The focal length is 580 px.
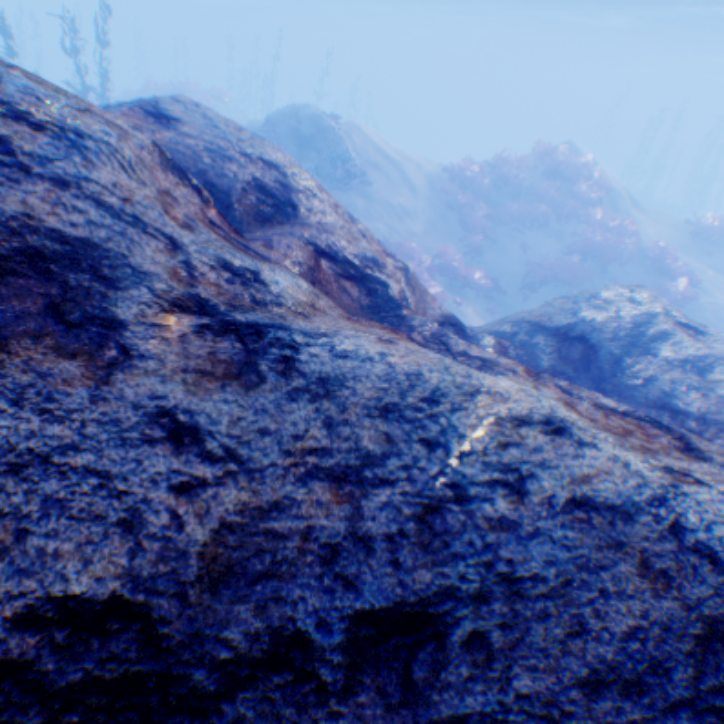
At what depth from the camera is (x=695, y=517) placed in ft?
8.76

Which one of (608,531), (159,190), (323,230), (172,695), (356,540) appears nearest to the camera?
(172,695)

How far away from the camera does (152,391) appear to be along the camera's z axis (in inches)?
98.1

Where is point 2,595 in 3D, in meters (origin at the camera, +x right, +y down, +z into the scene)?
(-1.19, 0.77, 1.87)

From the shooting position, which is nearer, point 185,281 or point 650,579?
point 650,579

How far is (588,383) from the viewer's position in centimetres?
770

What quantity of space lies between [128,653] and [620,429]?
3.00m

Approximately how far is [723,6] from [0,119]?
44198 mm

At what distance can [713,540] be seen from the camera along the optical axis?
2.58 m

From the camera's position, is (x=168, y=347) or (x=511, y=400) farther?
(x=511, y=400)

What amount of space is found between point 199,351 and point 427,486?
1.23m

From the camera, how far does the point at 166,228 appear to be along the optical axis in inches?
124

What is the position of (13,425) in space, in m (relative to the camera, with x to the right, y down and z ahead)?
(-1.32, 0.24, 2.12)

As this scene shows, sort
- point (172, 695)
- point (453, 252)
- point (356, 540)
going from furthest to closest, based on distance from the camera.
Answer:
1. point (453, 252)
2. point (356, 540)
3. point (172, 695)

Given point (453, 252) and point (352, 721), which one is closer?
point (352, 721)

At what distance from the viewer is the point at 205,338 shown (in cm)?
279

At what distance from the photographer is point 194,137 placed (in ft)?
17.1

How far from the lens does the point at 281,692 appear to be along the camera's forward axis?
7.18 ft

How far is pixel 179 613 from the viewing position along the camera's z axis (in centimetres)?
218

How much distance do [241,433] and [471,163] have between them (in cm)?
2183

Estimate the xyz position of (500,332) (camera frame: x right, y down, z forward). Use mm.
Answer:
(1837, -422, 8056)

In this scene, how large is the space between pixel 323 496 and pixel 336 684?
2.27 ft

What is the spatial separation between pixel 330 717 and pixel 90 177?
2.74 metres
